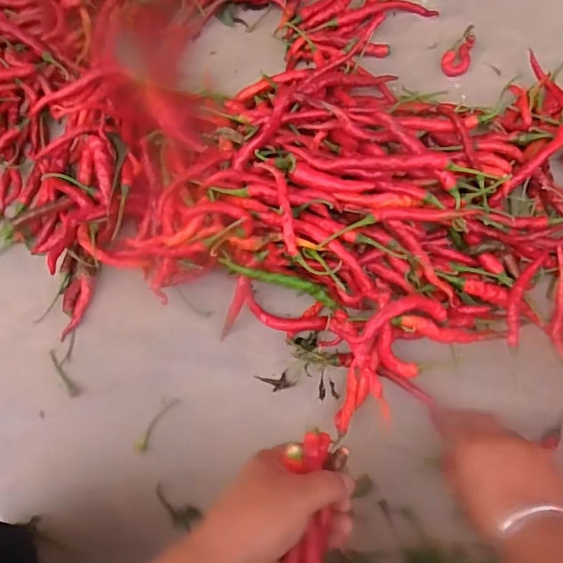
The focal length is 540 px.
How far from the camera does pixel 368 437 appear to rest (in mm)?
491

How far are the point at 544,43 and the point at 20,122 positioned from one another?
0.596 meters

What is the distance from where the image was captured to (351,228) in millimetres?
465

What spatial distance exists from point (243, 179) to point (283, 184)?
45mm

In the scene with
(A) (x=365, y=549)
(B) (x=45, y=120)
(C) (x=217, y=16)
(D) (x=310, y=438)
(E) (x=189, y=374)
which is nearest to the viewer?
(D) (x=310, y=438)

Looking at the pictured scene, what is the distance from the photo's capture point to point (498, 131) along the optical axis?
0.558 m

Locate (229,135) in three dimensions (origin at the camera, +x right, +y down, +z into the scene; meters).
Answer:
(-0.049, -0.137, 0.511)

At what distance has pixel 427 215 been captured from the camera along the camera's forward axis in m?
0.471

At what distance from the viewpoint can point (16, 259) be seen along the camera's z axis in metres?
0.550

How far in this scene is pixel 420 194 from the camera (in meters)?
0.472

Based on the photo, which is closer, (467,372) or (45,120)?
(467,372)

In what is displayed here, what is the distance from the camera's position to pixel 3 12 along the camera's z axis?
1.969 feet

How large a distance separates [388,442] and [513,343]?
0.144 metres

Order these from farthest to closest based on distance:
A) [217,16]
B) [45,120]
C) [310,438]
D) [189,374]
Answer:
1. [217,16]
2. [45,120]
3. [189,374]
4. [310,438]

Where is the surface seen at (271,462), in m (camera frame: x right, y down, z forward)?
(-0.007, 0.122, 0.364)

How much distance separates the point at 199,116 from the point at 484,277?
330mm

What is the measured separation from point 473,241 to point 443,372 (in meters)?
0.130

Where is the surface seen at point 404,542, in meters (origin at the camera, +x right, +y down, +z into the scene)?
(0.105, 0.223, 0.464)

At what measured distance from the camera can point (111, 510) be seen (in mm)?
469

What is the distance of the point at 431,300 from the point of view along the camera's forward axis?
0.474 m

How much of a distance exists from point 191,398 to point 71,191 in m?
0.230

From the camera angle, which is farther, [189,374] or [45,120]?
[45,120]
